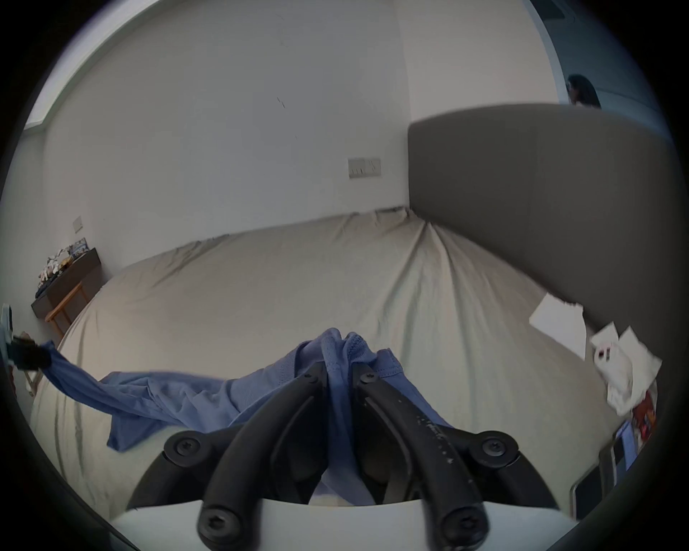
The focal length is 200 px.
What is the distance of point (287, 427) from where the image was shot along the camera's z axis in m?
0.055

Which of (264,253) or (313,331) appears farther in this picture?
(264,253)

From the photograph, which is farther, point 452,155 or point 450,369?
point 452,155

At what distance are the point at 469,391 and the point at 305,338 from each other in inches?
11.33

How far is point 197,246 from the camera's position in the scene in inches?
34.64

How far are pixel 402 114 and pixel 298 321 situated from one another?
114.5 cm

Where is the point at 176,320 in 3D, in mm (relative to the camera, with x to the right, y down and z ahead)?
(-443, 117, 410)

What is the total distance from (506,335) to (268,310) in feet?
1.629

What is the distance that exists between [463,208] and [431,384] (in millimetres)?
661

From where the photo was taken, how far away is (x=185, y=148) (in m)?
0.702

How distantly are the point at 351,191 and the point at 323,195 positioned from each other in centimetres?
15.1

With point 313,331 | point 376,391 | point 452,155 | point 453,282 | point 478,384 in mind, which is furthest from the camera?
point 452,155

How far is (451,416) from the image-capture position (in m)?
0.203

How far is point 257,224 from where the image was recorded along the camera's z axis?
1004mm

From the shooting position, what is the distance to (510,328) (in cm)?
30.5

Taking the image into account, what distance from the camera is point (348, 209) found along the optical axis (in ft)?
3.514

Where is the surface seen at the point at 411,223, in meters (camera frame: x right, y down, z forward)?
(0.298, -0.235, 0.866)

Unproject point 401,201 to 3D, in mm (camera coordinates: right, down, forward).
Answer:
(325, -431, 1100)

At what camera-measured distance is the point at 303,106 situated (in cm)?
75.6

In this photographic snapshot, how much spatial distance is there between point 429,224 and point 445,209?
10.1 centimetres

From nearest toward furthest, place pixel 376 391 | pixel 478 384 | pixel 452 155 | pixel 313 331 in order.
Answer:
1. pixel 376 391
2. pixel 478 384
3. pixel 313 331
4. pixel 452 155

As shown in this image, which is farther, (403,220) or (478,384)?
(403,220)

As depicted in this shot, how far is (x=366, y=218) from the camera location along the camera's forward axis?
98.2 centimetres
